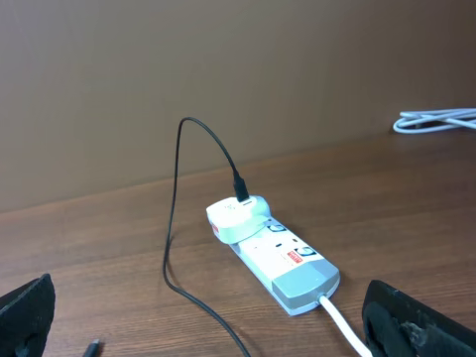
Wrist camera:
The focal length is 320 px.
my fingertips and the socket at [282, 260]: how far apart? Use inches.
10 in
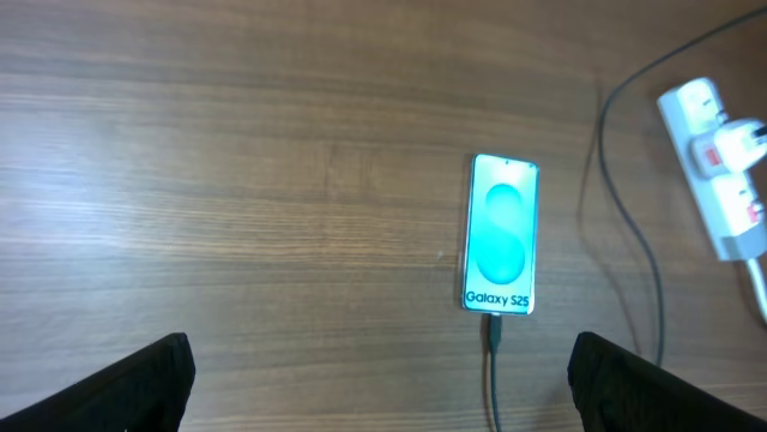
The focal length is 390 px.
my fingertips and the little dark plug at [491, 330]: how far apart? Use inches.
11 in
